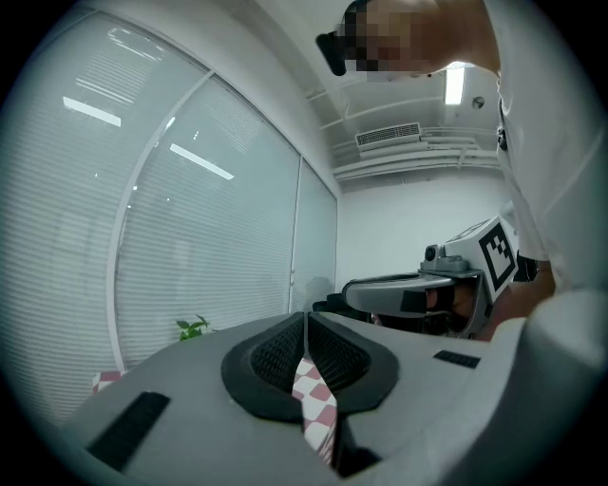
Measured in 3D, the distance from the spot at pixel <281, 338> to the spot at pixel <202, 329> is 0.68 m.
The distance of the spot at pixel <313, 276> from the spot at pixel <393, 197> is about 1.76 m.
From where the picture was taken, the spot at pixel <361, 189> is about 2.27 m away.
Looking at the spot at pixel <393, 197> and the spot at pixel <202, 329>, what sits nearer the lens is the spot at pixel <202, 329>.
